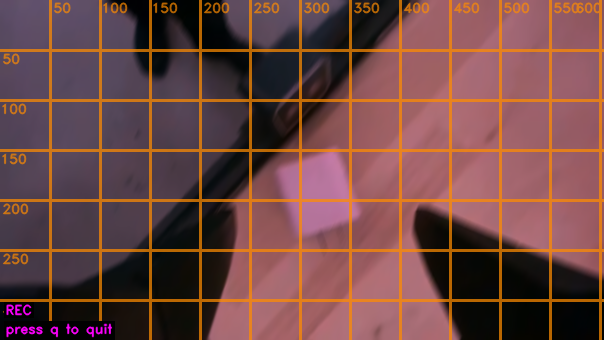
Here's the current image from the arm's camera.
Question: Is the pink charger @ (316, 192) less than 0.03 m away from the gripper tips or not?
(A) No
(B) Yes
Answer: (A)

